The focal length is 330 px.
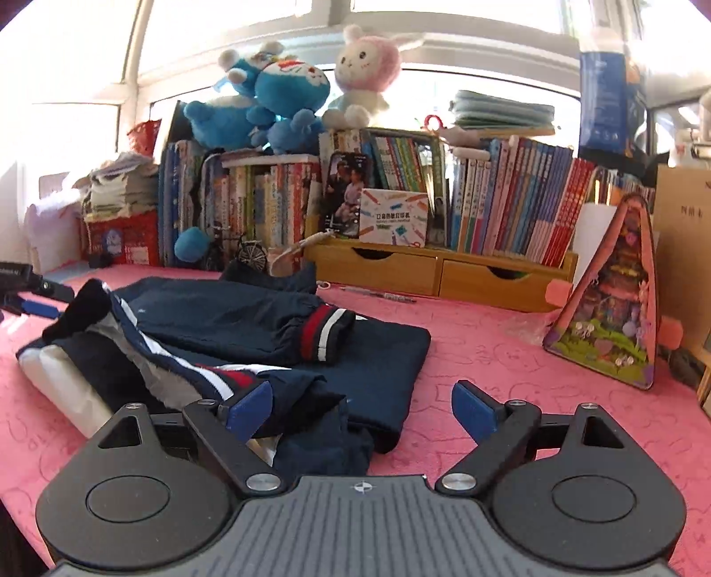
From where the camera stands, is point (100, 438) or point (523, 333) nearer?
point (100, 438)

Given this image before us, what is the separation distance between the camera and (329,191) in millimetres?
609

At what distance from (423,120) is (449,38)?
0.782ft

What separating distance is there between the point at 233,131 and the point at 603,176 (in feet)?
2.318

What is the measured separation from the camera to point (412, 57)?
0.594 m

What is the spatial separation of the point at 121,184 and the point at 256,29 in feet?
1.691

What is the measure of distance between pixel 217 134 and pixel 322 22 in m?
0.379

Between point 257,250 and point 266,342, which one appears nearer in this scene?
point 266,342

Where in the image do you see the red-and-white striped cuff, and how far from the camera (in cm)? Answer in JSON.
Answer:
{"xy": [327, 335], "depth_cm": 35.8}

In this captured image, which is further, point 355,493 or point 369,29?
point 369,29

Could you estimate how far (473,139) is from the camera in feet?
1.742

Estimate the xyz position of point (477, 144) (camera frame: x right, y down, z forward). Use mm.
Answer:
(209, -298, 535)

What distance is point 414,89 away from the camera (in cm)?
61.1

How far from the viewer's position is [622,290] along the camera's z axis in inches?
13.16

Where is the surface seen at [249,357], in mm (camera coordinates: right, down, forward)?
(-118, 54, 333)

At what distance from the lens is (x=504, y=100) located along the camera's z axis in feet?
1.678

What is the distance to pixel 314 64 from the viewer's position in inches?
25.26

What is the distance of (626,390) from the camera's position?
0.322m
